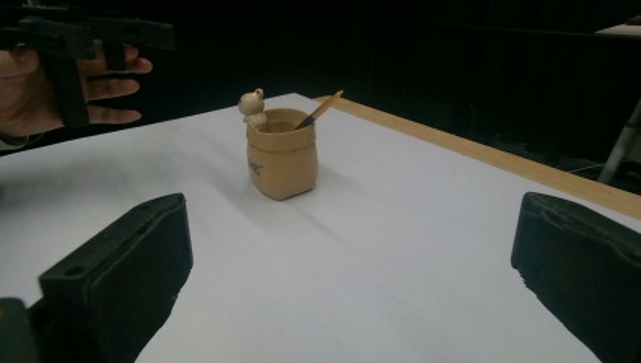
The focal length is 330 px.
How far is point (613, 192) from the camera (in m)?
0.39
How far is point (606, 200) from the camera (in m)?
0.38
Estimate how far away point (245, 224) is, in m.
0.32
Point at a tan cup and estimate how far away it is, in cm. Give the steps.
Location: (281, 147)
Edge pixels: (248, 156), (315, 150)
Apparent size = sqrt((315 - 248)^2 + (156 - 150)^2) = 67 px
True size: about 7.0 cm
Depth = focal length * true size / apparent size = 330 * 7.0 / 67 = 34.5 cm
